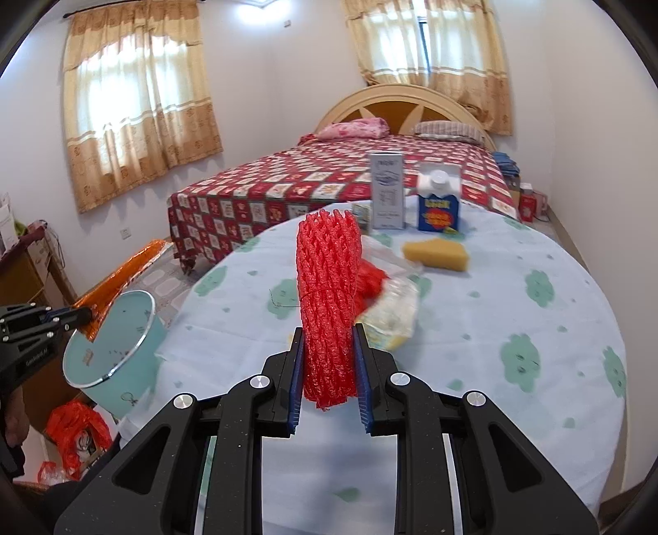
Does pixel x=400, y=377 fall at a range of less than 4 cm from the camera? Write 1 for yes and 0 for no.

0

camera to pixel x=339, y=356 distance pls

I'd say 10.4 cm.

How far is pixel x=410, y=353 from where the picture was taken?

It's 21.1 cm away.

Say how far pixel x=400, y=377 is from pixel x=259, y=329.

My estimate is 21.1 cm.

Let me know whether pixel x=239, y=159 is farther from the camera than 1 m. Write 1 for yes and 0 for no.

1

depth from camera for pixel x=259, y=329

The depth is 26.1 cm.

